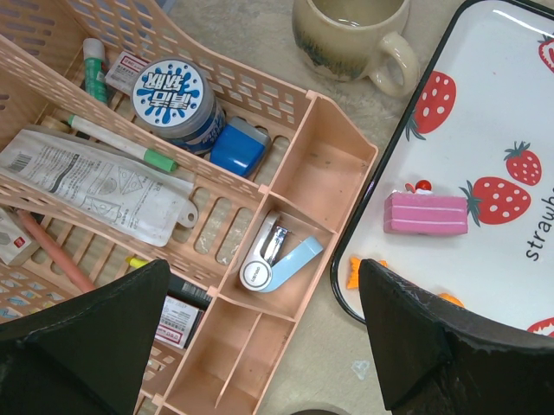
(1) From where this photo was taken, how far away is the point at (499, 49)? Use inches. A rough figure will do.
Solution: 13 in
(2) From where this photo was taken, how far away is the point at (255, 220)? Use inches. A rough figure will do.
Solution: 9 in
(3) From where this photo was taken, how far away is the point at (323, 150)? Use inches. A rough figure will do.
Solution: 13 in
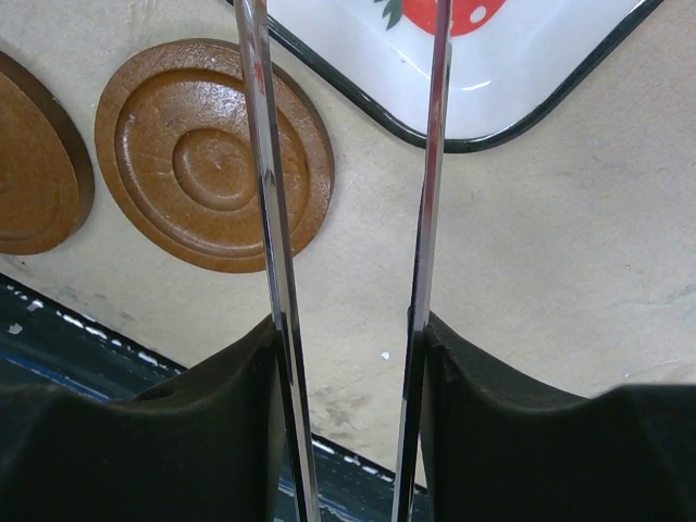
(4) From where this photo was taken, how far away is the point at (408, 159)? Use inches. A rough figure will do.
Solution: 8 in
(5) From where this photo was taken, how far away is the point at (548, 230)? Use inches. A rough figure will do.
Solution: 8 in
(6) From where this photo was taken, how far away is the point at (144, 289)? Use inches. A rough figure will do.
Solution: 10 in
